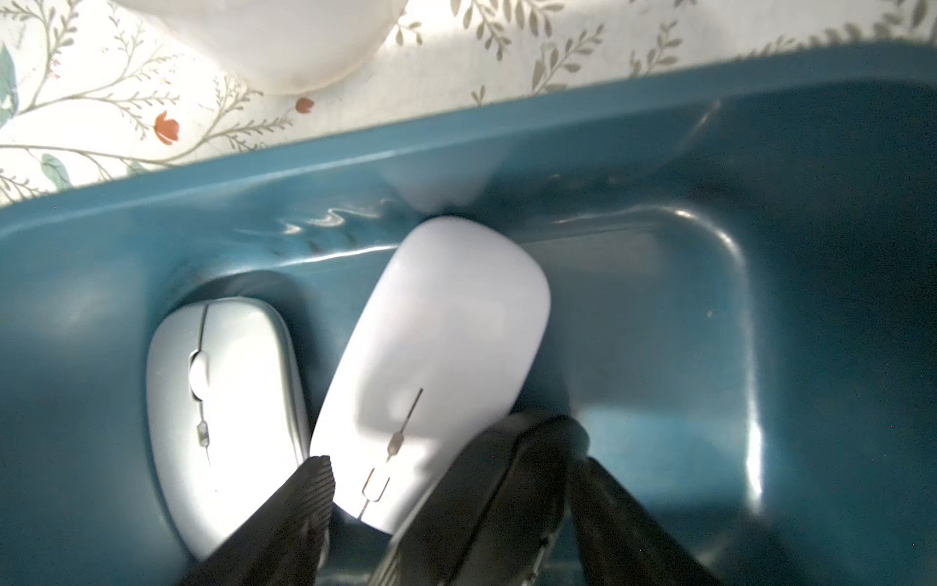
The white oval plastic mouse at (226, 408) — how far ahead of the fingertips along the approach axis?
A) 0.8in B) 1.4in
A
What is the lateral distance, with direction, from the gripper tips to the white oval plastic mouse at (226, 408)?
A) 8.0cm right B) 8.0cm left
B
